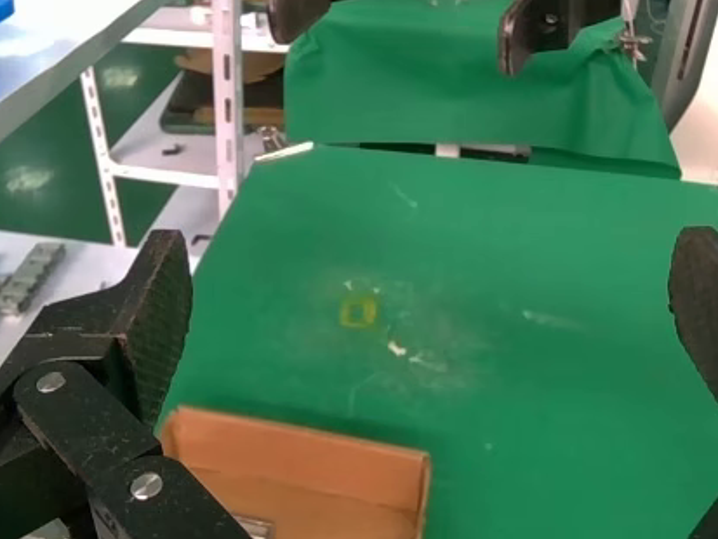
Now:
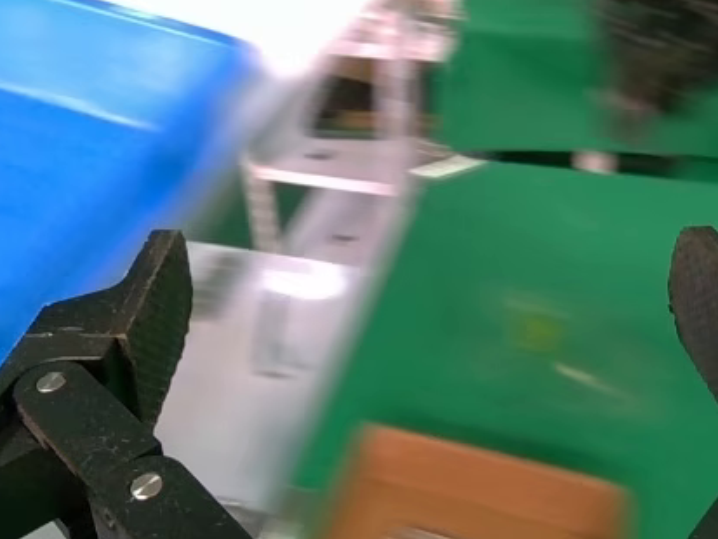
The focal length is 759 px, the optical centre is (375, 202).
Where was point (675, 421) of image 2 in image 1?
[490, 391]
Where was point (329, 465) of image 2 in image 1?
hidden
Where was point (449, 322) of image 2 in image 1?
[273, 303]
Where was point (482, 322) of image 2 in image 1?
[306, 302]
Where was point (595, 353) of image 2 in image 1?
[417, 329]
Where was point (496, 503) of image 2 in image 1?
[305, 480]
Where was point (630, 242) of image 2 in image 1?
[459, 222]
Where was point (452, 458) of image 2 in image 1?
[259, 435]
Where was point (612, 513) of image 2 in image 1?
[418, 481]
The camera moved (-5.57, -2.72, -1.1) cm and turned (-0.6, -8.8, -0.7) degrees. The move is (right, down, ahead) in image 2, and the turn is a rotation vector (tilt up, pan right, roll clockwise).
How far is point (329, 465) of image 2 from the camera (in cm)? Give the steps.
Match in image 1: hidden, so can't triangulate
Depth ≈ 57.8 cm
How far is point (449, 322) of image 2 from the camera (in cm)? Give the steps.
Match in image 1: (273, 303)
Lens distortion: small
Without the rotation = (273, 303) rotated by (0.6, 8.8, 0.7) degrees = (389, 294)
Disparity in x = 389 − 449 = -60 px
Pixels from centre = 389 − 375 = 14 px
Depth = (focal length × move right − pixels from centre × move ahead) / disparity = (759 × (-5.57) − 14 × (-1.1)) / (-60) = (-4227.63 − (-15.4)) / (-60) = -4212.23 / (-60) = 70.2 cm
